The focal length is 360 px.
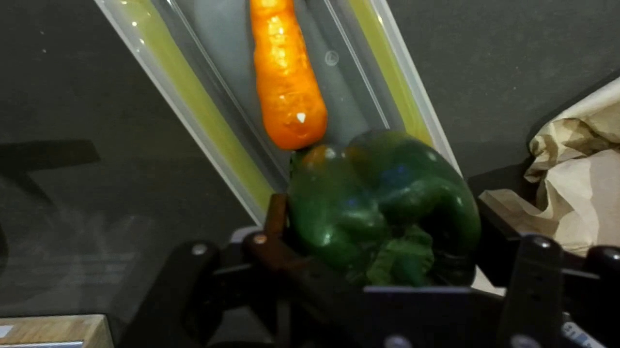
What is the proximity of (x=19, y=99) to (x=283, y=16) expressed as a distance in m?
0.184

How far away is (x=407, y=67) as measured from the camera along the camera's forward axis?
0.787 ft

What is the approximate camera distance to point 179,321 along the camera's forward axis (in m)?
0.081

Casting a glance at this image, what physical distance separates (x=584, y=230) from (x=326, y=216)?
171mm

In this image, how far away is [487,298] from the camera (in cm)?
9.4

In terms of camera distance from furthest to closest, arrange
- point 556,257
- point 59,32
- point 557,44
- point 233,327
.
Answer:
point 233,327 → point 557,44 → point 59,32 → point 556,257

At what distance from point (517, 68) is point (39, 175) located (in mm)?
343

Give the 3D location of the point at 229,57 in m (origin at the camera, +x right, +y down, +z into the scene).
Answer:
(-0.053, -0.076, 0.231)

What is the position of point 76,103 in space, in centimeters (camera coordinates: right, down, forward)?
(-15.6, -4.8, 23.6)

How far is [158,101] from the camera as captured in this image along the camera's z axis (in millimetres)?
239

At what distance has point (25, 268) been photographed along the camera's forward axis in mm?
280

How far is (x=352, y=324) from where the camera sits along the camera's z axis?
0.074 meters

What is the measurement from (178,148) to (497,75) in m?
0.229

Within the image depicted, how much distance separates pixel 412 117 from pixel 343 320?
203 millimetres

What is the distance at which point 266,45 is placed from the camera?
195 millimetres

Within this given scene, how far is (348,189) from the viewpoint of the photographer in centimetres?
12.7

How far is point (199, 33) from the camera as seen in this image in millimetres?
225

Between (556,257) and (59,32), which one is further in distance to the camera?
(59,32)

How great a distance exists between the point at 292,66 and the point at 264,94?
2.3cm

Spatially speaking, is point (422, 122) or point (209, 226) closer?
point (422, 122)

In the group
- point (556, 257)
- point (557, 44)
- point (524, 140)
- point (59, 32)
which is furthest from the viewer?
point (524, 140)

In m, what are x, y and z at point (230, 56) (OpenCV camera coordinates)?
(-0.052, -0.077, 0.231)

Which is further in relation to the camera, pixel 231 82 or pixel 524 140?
pixel 524 140
